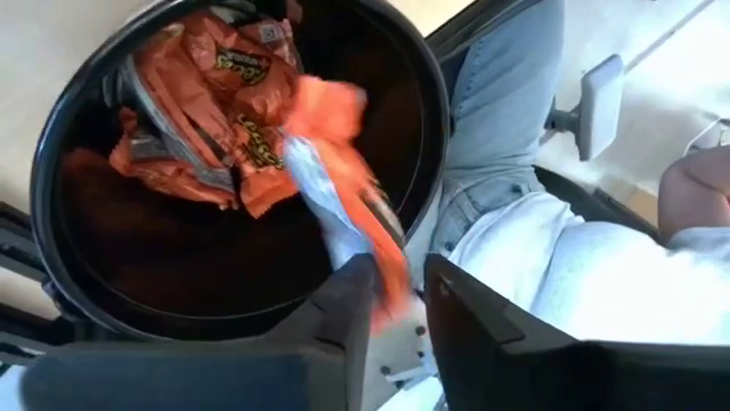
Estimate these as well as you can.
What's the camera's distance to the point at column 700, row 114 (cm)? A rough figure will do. 313 cm
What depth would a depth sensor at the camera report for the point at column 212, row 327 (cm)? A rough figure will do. 17 cm
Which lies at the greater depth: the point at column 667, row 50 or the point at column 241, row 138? The point at column 667, row 50
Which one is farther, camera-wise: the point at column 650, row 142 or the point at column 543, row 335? The point at column 650, row 142
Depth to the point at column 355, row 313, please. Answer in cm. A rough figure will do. 7 cm
